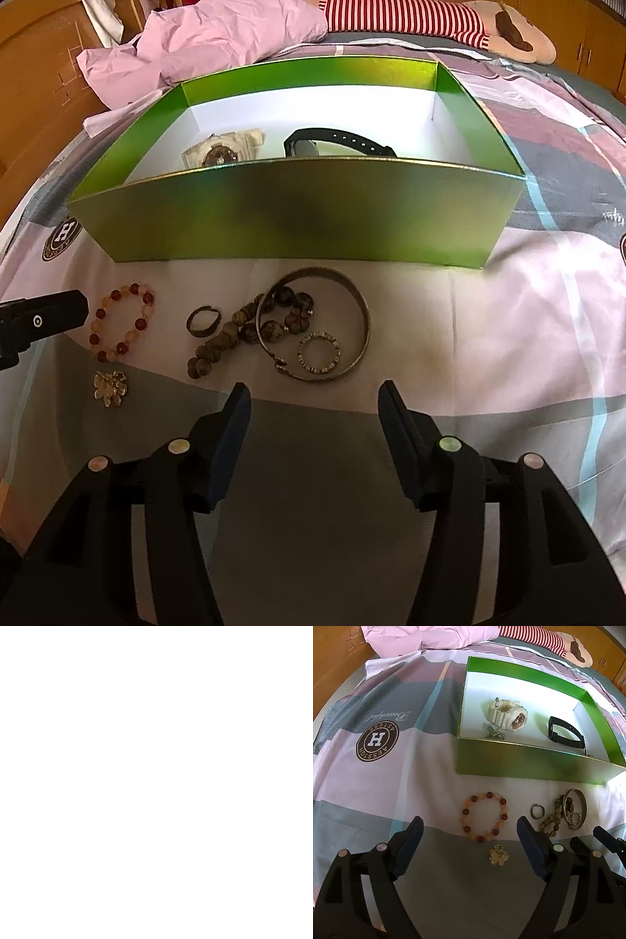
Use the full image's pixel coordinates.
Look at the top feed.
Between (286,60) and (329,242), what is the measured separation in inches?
8.45

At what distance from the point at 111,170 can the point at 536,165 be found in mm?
387

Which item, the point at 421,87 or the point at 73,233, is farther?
the point at 73,233

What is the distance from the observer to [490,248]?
14.3 cm

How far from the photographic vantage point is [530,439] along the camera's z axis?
11.0 centimetres

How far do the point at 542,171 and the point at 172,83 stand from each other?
57.8 cm

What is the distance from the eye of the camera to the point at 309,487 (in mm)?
119

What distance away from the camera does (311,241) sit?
0.533 ft

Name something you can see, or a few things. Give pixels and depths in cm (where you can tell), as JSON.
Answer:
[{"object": "green box", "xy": [302, 216], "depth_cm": 14.5}, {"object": "silver bangle", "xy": [359, 307]}, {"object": "white watch", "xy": [218, 148], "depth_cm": 19.9}, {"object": "black band", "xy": [344, 140]}]

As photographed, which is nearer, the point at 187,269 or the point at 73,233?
the point at 187,269

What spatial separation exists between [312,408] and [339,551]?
0.073 meters

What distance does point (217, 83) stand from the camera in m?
0.231

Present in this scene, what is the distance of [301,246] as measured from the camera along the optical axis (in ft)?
0.549

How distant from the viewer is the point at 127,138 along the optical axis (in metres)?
0.184

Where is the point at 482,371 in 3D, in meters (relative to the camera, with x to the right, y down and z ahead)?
(0.087, 0.030, 0.133)

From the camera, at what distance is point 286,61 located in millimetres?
211

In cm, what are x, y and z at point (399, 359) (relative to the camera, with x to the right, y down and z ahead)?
(4.3, 2.3, 14.3)

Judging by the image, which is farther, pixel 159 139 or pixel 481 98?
pixel 481 98
